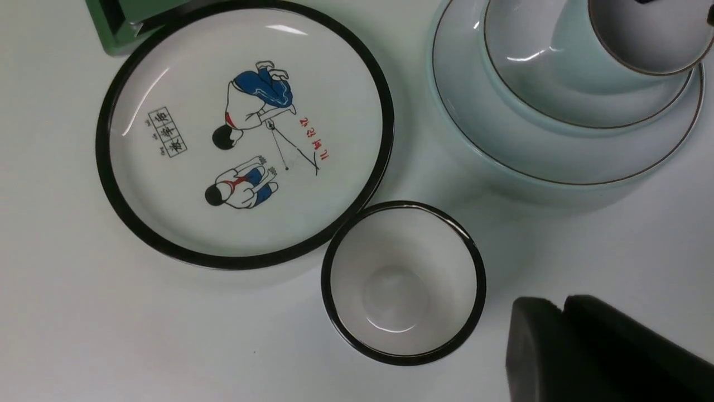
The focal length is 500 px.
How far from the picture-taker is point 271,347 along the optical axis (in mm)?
299

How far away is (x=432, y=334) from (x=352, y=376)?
0.058m

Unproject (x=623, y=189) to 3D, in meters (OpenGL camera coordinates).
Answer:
(0.170, 0.011, -0.326)

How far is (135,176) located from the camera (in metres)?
0.322

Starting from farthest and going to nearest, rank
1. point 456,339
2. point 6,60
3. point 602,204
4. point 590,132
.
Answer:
point 6,60 > point 602,204 > point 590,132 > point 456,339

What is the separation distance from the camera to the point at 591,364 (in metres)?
0.091

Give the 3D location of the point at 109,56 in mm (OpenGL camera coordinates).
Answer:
(-179, 109, -364)

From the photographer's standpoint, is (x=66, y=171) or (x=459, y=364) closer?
(x=459, y=364)

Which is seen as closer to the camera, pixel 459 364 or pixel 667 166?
pixel 459 364

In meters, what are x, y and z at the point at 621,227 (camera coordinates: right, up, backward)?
(0.165, -0.013, -0.318)

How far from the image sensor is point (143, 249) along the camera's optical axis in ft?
1.047

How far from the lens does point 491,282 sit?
0.309m

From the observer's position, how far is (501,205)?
0.324 meters

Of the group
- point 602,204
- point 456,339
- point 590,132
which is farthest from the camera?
point 602,204

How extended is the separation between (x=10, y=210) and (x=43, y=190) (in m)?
0.023

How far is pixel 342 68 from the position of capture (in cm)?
34.2

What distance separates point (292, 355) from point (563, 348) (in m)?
0.225

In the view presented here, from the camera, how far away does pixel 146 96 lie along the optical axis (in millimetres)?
341

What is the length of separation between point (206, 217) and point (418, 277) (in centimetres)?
13.7

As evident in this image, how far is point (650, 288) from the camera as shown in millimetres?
306

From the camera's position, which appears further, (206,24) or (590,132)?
(206,24)

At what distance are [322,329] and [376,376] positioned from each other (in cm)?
4.2

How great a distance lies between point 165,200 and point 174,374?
0.347 feet
